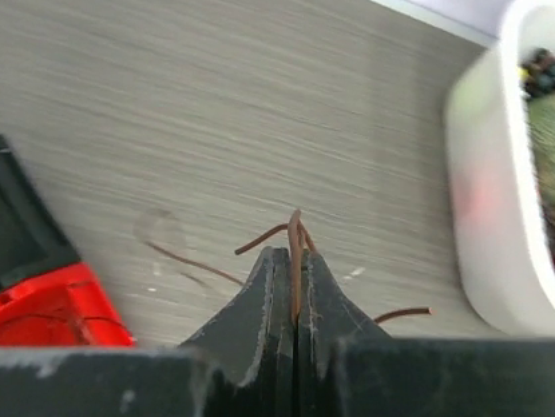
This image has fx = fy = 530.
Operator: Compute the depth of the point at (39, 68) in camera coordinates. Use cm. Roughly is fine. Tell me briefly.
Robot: Its depth is about 47 centimetres.
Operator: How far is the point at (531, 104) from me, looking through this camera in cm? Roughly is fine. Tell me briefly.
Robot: Around 54 centimetres.
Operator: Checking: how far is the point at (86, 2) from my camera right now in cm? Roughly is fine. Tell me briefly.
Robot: About 50 centimetres.
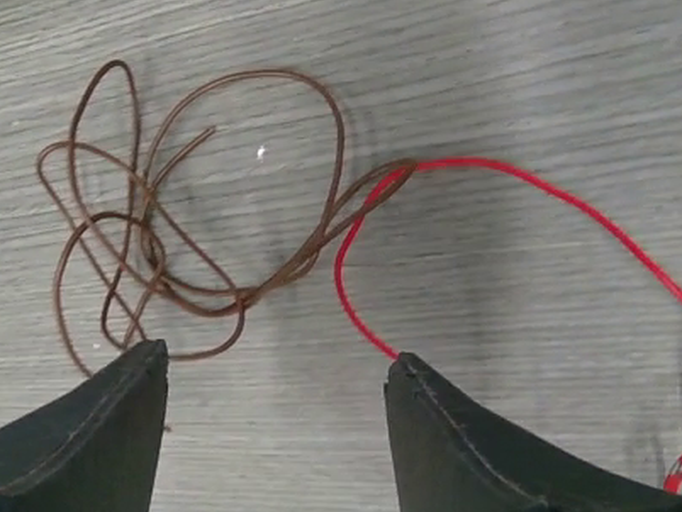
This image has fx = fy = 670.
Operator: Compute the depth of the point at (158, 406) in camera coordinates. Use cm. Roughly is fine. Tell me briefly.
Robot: Its depth is about 14 centimetres.
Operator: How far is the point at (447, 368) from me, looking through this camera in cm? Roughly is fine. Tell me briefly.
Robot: Around 19 centimetres.
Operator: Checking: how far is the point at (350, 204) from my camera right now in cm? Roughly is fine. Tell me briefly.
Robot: About 19 centimetres.
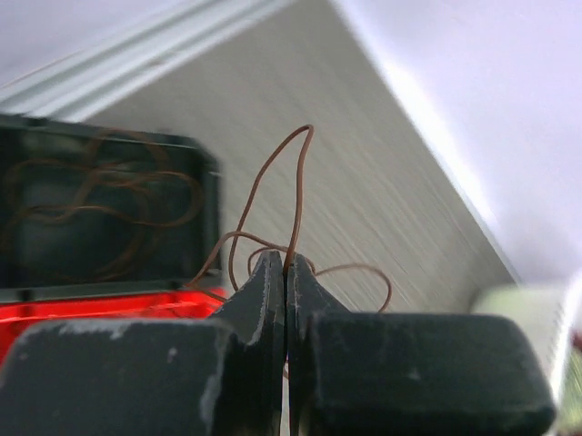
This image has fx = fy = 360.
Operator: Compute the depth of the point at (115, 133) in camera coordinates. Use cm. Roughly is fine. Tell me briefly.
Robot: Its depth is about 26 centimetres.
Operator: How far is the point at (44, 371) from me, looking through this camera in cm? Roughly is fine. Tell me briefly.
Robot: Around 3 centimetres.
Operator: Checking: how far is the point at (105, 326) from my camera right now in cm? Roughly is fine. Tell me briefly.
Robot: About 3 centimetres.
